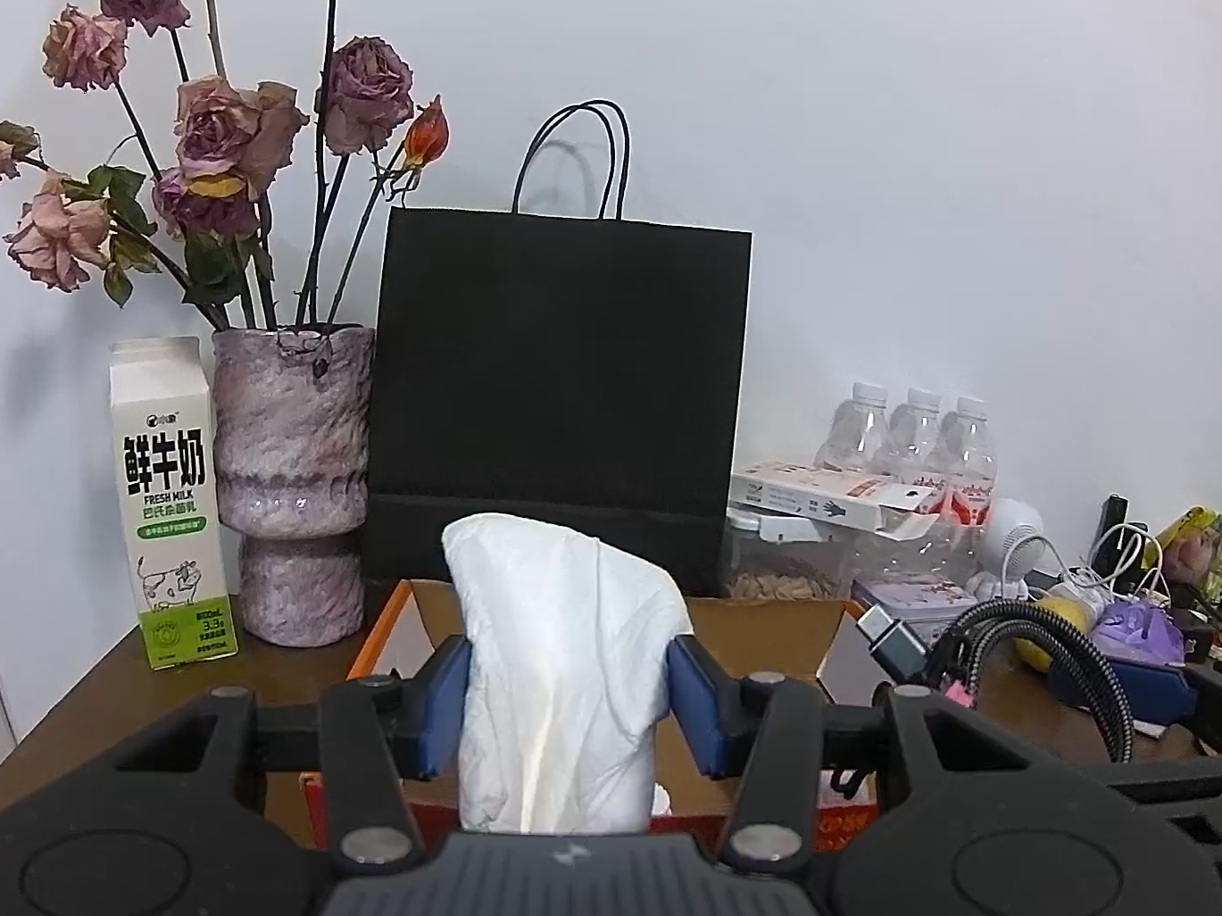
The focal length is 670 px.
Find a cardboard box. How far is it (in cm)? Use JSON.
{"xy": [747, 635], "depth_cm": 46.5}
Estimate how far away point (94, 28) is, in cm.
27.2
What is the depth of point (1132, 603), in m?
0.421
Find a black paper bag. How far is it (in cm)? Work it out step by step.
Location: (559, 365)
Edges: (373, 378), (737, 399)
Span in pixels = √((737 − 373)² + (399 − 378)²) = 365 px
Physical span ≈ 24.9 cm
Distance from the camera = focal length × physical span / span in pixels = 670 × 24.9 / 365 = 45.7 cm
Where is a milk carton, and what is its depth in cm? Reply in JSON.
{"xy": [162, 421], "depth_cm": 38.2}
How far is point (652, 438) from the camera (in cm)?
45.3
